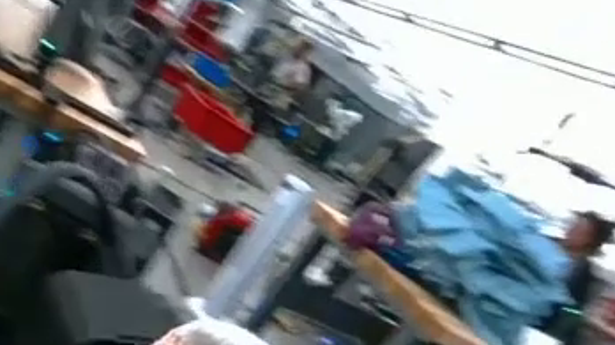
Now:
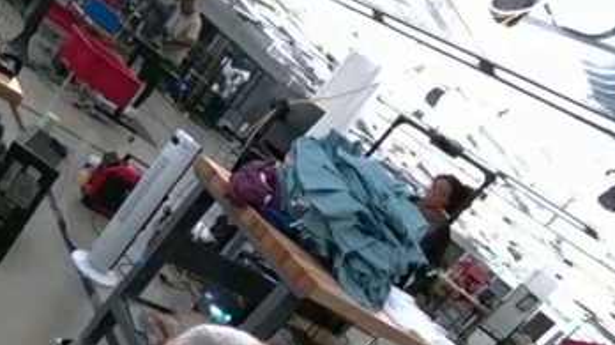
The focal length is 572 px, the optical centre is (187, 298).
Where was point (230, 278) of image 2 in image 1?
[349, 322]
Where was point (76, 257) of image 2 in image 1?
[190, 303]
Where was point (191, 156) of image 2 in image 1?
[307, 201]
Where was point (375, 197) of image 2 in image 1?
[505, 234]
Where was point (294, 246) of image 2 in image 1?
[416, 288]
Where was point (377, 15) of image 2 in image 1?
[497, 44]
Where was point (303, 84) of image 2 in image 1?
[416, 120]
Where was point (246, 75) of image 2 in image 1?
[357, 116]
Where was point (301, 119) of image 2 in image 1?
[415, 156]
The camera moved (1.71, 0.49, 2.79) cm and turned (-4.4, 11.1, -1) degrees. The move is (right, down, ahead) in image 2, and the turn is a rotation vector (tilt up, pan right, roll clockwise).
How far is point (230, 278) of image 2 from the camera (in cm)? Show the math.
Match in image 1: (349, 322)
Lens distortion: small
Without the rotation = (349, 322) rotated by (4.4, -11.1, 1) degrees = (234, 280)
Disparity in x = 234 - 230 = 4 px, too small to triangulate
Depth ~ 229.1 cm
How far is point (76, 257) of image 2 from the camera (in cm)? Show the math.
Match in image 1: (190, 303)
Lens distortion: small
Without the rotation = (190, 303) rotated by (4.4, -11.1, 1) degrees = (78, 258)
Disparity in x = 78 - 76 = 2 px, too small to triangulate
Depth ~ 315.2 cm
